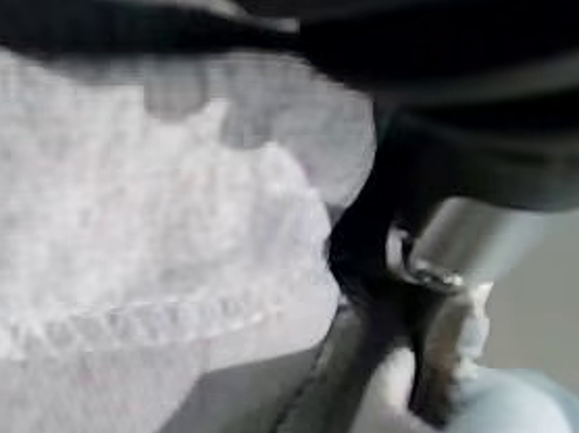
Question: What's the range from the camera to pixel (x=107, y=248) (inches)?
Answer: Somewhere near 3.1 inches.

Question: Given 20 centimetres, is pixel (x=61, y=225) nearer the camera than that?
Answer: Yes

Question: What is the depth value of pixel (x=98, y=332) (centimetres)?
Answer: About 8.0 centimetres.

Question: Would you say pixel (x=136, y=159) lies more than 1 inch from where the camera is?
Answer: Yes

